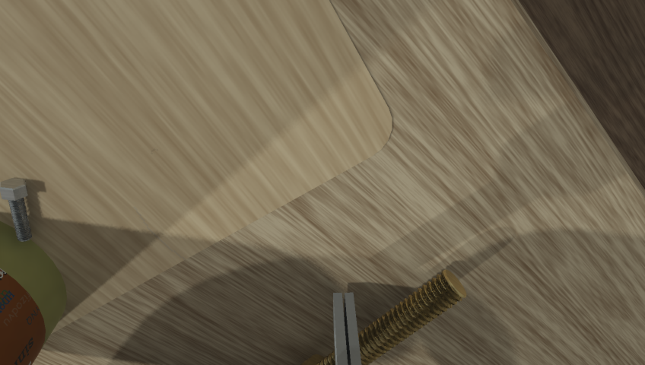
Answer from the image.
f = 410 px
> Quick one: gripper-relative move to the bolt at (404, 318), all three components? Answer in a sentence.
The arm brings its fingertips to the bolt at (404, 318) by translating the gripper 2.2 cm to the right, 0.2 cm down and 0.5 cm back.
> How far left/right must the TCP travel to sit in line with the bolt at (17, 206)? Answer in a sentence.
The off-center distance of the bolt at (17, 206) from the gripper centerline is 10.0 cm to the left.
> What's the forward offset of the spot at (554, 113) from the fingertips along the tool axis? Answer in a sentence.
The approach depth from the fingertips to the spot at (554, 113) is about 0.6 cm.
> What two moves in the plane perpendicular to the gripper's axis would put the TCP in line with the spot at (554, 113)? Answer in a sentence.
In the plane perpendicular to the gripper's axis, the tool must move to align with the spot at (554, 113) by 6.3 cm to the right and 7.2 cm up.
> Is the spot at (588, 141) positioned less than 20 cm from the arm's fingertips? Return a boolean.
true
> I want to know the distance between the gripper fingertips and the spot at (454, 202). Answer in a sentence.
Measured from the fingertips, the spot at (454, 202) is 5.5 cm away.
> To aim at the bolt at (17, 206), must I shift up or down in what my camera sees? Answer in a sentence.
For the fingers to point right at the bolt at (17, 206), the wrist-cam view says move up.
